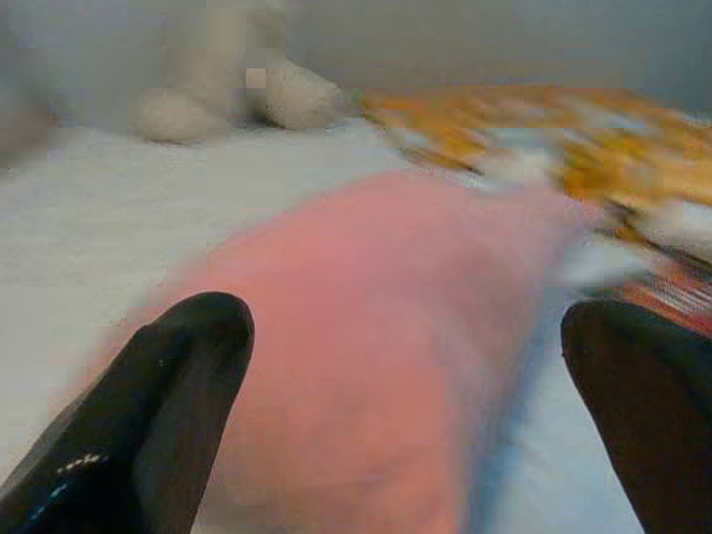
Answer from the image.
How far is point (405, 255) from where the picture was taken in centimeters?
29.6 centimetres.
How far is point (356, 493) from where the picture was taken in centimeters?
21.1 centimetres.
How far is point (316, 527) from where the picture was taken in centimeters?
22.0 centimetres.
